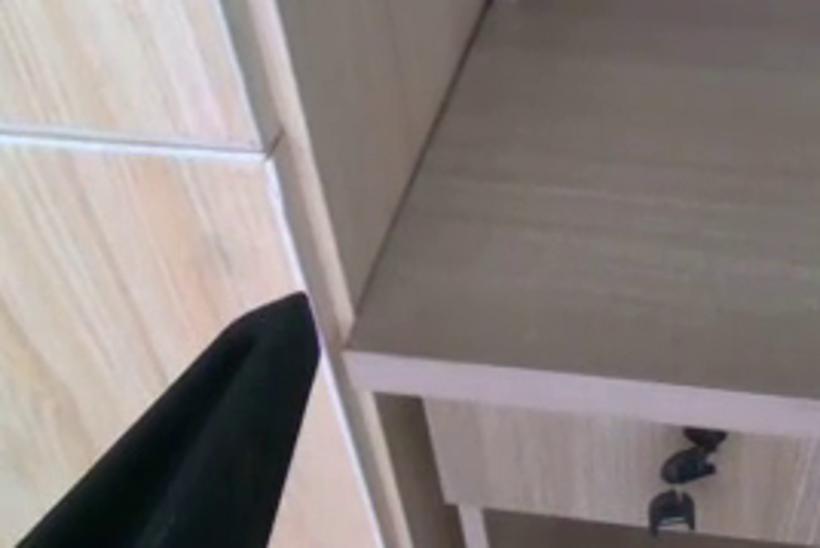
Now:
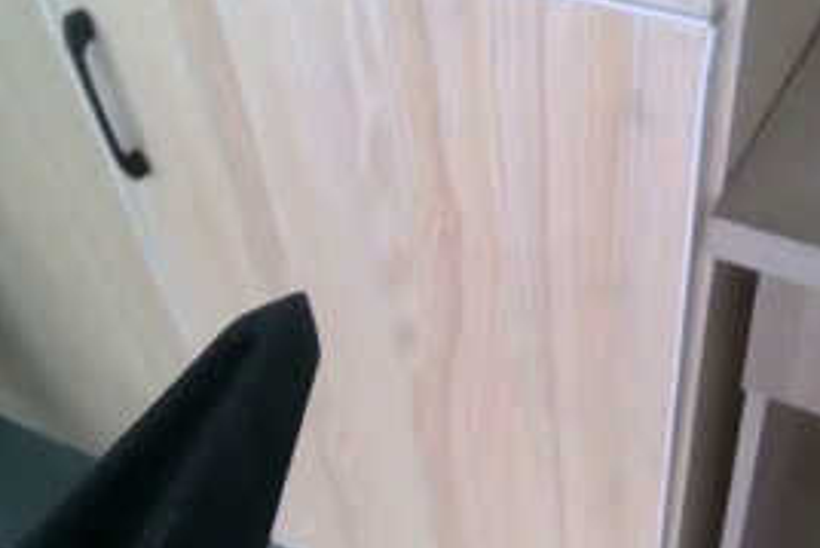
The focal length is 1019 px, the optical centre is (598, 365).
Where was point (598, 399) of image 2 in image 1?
[298, 545]
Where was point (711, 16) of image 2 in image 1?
[264, 147]
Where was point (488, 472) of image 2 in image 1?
out of view
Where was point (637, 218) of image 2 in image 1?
hidden
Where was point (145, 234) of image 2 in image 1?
out of view
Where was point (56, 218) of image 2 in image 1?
out of view
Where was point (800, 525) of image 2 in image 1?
out of view
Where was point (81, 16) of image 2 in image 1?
out of view
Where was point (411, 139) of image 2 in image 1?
out of view
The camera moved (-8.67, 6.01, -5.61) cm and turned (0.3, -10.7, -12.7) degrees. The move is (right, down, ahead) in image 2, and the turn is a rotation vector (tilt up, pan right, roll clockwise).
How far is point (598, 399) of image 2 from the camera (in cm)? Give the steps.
Match in image 1: (298, 545)
Lens distortion: small
Without the rotation = (298, 545) rotated by (-0.3, 10.7, 12.7) degrees = (463, 496)
Disparity in x = 463 - 598 = -135 px
Pixels from centre = 463 - 598 = -135 px
Depth = (focal length × move right - pixels from centre × move ahead) / disparity = (1019 × (-8.67) - (-135) × (-5.61)) / (-135) = (-8834.73 - 757.35) / (-135) = -9592.08 / (-135) = 71.1 cm
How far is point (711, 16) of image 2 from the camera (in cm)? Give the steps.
Match in image 1: (264, 147)
Lens distortion: small
Without the rotation = (264, 147) rotated by (-0.3, 10.7, 12.7) degrees = (516, 116)
Disparity in x = 516 - 711 = -195 px
Pixels from centre = 516 - 598 = -82 px
Depth = (focal length × move right - pixels from centre × move ahead) / disparity = (1019 × (-8.67) - (-82) × (-5.61)) / (-195) = (-8834.73 - 460.02) / (-195) = -9294.75 / (-195) = 47.7 cm
